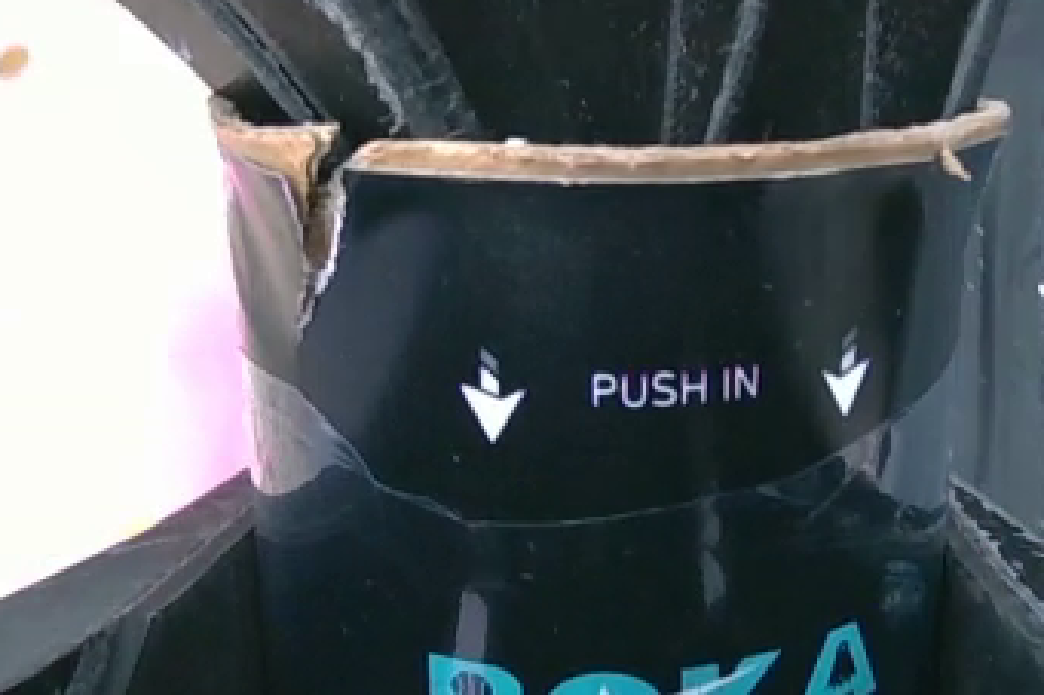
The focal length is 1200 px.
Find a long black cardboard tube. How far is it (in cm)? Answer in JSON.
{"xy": [607, 420], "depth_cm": 8.1}
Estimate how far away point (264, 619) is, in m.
0.108
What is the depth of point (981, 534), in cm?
10.8
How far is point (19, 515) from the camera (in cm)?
34.1
